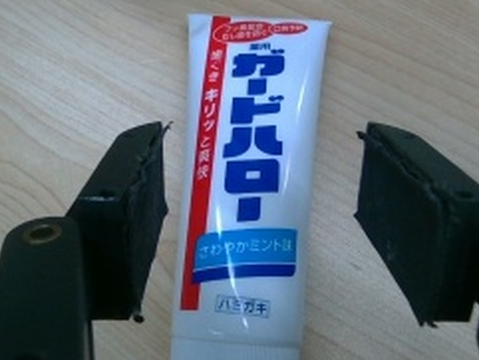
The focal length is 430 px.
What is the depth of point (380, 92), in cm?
18.3
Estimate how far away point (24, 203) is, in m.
0.167
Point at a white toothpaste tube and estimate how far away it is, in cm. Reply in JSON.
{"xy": [249, 187], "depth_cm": 13.7}
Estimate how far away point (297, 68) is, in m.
0.164
